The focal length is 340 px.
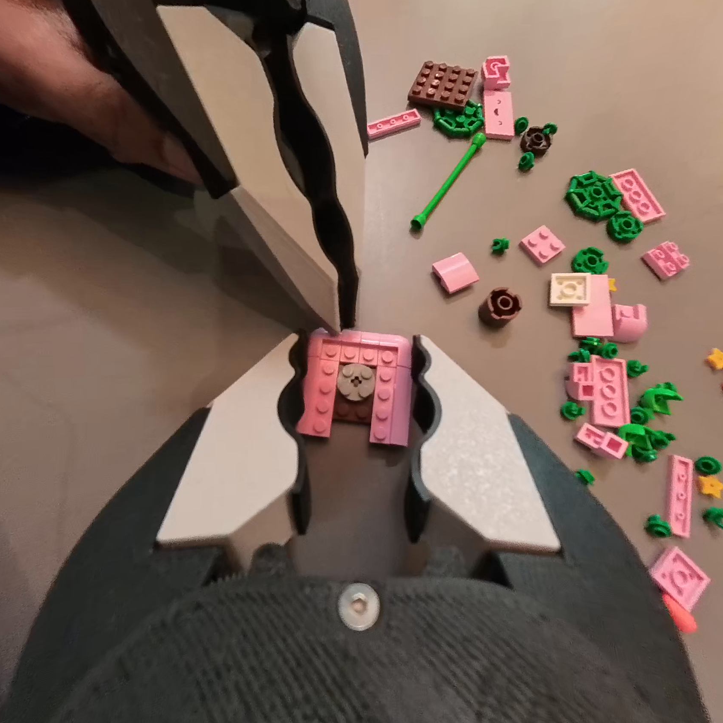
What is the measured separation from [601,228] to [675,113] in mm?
104

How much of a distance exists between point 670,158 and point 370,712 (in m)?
0.284

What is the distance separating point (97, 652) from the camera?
0.156 ft

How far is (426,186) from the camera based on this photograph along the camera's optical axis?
185 mm

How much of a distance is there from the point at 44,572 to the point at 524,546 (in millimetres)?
164

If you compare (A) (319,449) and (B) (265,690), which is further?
(A) (319,449)

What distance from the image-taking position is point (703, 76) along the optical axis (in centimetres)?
22.0

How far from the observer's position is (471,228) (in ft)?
0.586

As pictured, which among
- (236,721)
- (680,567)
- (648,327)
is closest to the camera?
(236,721)

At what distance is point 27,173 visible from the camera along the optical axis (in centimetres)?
17.1

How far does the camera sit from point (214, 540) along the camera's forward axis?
0.202 feet

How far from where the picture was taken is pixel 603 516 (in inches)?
2.59

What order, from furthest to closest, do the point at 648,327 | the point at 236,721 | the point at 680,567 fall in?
the point at 648,327 > the point at 680,567 > the point at 236,721

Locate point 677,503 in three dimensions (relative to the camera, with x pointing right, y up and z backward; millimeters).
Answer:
(132, -59, -142)

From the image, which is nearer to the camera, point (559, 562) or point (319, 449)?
point (559, 562)

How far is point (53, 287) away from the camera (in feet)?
0.511

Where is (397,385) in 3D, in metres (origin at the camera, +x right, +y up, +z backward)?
(0.015, -0.010, -0.145)

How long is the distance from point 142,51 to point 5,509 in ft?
0.527

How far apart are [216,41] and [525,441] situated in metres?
0.131

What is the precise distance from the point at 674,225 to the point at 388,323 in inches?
6.53

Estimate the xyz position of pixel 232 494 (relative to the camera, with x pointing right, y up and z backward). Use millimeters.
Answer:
(-26, -27, -69)

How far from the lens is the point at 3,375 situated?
143 millimetres

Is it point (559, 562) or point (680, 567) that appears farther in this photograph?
point (680, 567)
